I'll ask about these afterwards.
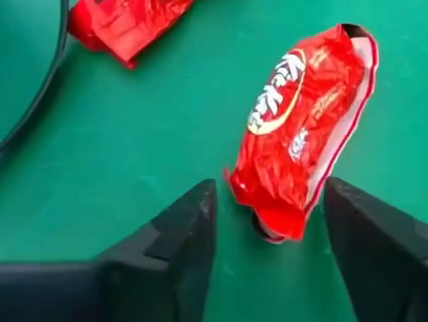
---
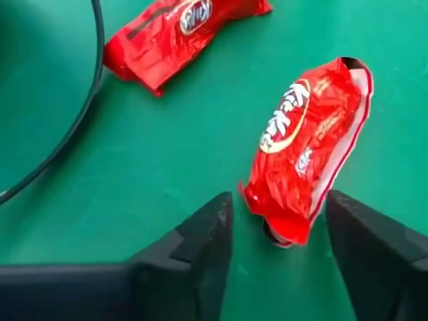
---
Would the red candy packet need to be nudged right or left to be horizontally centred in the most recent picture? left
